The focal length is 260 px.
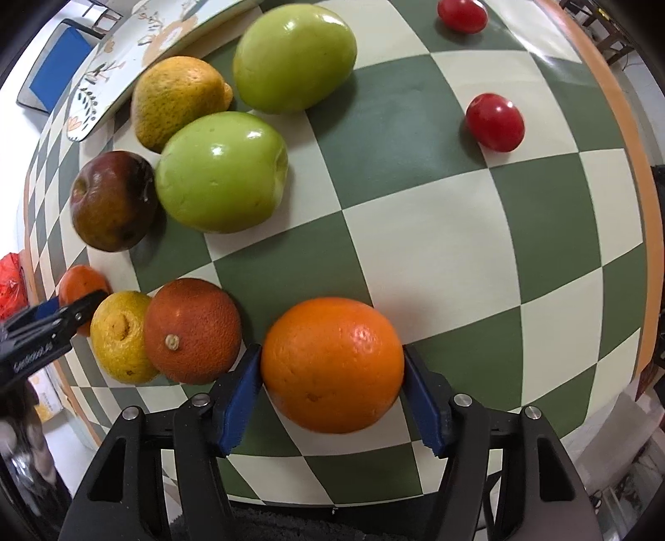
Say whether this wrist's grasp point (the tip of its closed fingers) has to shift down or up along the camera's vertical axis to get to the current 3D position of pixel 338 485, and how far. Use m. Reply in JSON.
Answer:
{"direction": "down", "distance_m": 0.126}

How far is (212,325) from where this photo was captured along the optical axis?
102 mm

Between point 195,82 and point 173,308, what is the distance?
10.4 cm

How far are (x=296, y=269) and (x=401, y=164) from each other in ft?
0.242

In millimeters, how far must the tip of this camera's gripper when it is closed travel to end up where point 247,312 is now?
53

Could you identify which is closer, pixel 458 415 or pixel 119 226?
pixel 458 415

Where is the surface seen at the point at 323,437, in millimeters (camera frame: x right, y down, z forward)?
(-4, 104, 150)

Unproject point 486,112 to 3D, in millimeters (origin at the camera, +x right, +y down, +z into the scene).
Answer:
(69, -75, 79)

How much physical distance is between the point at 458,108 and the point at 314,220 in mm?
97

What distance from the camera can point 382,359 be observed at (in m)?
0.088

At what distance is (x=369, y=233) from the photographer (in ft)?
0.392

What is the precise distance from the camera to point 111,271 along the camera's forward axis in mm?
159

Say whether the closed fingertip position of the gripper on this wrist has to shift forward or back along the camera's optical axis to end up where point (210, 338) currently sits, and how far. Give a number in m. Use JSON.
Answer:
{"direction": "back", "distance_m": 0.029}

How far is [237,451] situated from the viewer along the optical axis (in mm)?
171

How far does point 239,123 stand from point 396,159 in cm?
7.3

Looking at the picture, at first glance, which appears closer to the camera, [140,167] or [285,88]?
[285,88]

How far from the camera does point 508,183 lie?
0.101 metres

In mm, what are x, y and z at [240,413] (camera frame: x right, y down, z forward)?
(-31, 45, 77)

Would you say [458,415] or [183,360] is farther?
[183,360]

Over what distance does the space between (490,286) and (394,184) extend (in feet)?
0.232

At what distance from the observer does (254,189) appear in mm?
89

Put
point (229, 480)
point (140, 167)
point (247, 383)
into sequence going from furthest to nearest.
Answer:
point (229, 480)
point (140, 167)
point (247, 383)

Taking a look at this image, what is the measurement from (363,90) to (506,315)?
14.0 cm

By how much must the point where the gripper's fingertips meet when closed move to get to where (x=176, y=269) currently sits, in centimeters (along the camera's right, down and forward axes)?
(-10.0, -4.5, 1.5)

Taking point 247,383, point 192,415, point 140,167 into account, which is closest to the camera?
point 192,415

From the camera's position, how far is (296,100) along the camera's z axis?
89 mm

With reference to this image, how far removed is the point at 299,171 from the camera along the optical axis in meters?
0.119
